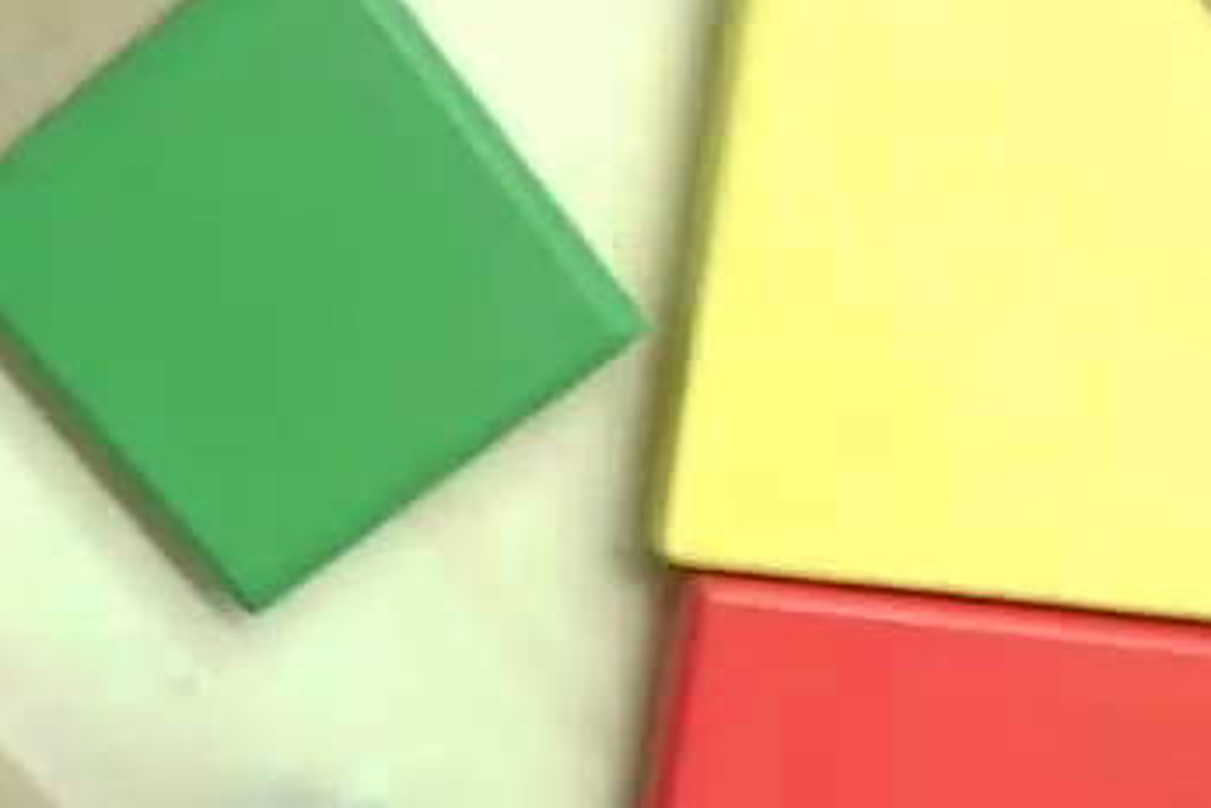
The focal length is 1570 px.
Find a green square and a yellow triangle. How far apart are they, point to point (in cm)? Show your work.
Green square: at (285, 267), depth ≈ 10.6 cm
Yellow triangle: at (1048, 337), depth ≈ 10.7 cm
Difference in the image plane ≈ 5.2 cm
Depth difference = 10.7 - 10.6 = 0.1 cm
Distance = √(difference in the image plane² + depth difference²) = √(5.2² + 0.1²) = 5.2 cm
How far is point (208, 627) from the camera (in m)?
0.12
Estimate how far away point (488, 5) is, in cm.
10.8
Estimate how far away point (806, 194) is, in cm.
10.4
